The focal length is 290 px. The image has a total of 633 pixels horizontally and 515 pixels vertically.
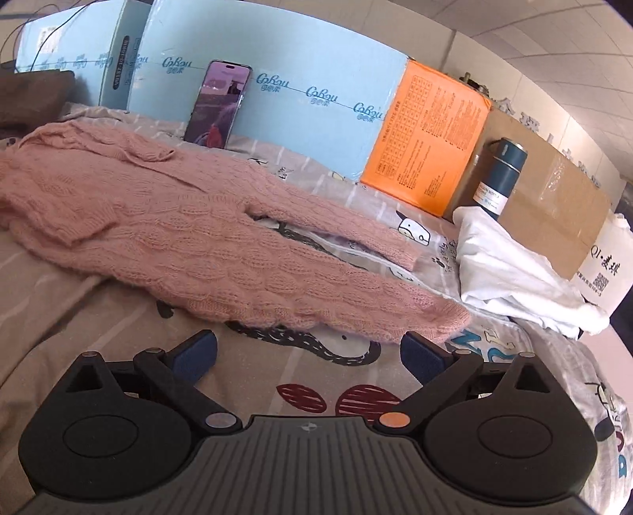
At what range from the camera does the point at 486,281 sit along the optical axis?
0.930ft

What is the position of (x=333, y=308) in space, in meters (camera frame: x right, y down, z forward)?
(0.018, 0.029, 0.190)

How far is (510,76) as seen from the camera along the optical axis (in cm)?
280.8

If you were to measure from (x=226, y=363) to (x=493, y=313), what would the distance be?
0.290 meters

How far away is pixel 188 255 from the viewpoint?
180mm

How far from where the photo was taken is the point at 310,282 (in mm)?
206

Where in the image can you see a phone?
(220, 105)

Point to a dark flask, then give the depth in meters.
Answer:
(503, 174), 0.442 meters

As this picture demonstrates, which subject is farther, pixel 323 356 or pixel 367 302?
pixel 367 302

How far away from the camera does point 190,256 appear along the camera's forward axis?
18.1 cm

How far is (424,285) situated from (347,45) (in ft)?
1.344

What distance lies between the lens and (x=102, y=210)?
0.175m

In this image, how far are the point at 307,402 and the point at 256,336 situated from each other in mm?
48

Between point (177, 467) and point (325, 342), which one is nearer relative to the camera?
point (177, 467)

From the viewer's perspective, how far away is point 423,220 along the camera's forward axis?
20.11 inches

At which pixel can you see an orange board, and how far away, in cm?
(431, 139), 51.5 cm

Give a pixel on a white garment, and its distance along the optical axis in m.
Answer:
(510, 269), 0.304 m

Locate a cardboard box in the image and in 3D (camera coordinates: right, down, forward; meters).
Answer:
[554,206], at (0.560, -0.129, 0.482)

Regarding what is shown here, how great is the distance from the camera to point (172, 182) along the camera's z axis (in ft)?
0.905

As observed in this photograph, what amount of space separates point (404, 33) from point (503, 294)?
13.806ft

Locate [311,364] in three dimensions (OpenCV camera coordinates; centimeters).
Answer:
(0.3, 5.6, 15.9)

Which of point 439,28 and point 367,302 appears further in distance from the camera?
point 439,28
